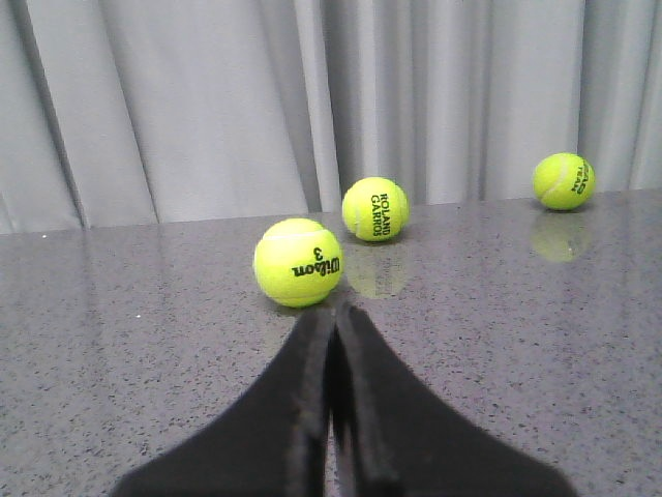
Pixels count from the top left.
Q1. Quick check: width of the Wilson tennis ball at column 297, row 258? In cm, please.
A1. 6.5 centimeters

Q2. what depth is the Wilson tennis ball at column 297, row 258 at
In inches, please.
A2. 14.2 inches

